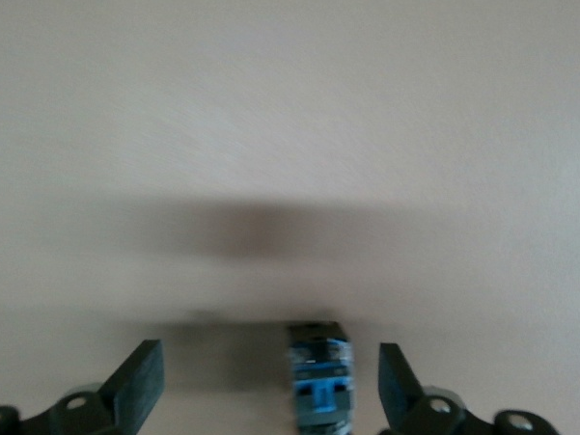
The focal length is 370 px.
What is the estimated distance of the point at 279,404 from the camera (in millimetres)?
206

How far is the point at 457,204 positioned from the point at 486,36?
92mm

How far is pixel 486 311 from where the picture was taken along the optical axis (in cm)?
20.8

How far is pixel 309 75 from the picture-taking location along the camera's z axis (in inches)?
7.57

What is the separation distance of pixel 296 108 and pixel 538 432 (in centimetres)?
16.1

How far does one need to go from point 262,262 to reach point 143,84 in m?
0.109

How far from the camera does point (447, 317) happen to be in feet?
0.679

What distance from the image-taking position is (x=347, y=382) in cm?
17.5

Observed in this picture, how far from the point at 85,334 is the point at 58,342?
14mm

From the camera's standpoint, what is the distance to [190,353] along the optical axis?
20.0 cm

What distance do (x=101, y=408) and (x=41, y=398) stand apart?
0.125 metres

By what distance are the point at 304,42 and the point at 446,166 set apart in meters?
0.100

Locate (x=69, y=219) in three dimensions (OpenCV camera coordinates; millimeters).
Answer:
(-112, 1, 191)

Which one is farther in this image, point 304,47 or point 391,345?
point 304,47

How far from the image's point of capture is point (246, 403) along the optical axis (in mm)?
205

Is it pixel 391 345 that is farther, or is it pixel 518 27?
pixel 518 27

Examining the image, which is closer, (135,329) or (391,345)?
(391,345)

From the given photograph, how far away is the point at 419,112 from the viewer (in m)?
0.197

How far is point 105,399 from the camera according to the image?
0.376 feet

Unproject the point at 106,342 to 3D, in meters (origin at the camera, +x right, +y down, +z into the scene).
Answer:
(-0.096, 0.066, 0.197)

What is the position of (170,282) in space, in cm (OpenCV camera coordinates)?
(-6.3, 3.4, 19.7)
